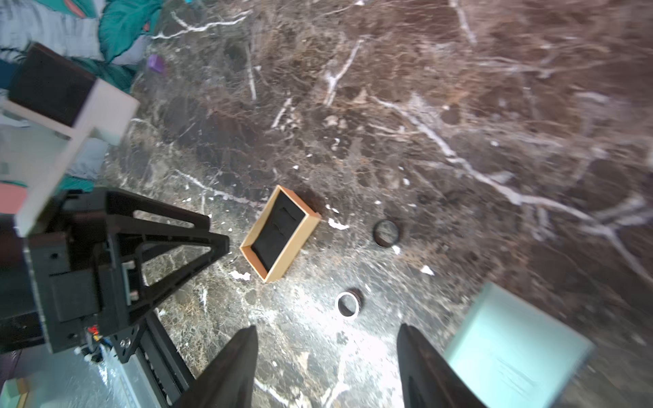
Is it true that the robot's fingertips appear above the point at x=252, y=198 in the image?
No.

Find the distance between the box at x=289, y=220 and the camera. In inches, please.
9.0 in.

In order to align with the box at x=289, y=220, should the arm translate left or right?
Left.

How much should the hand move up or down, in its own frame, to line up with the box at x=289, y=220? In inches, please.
Down by 0.9 in.

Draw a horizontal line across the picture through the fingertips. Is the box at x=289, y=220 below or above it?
Above.

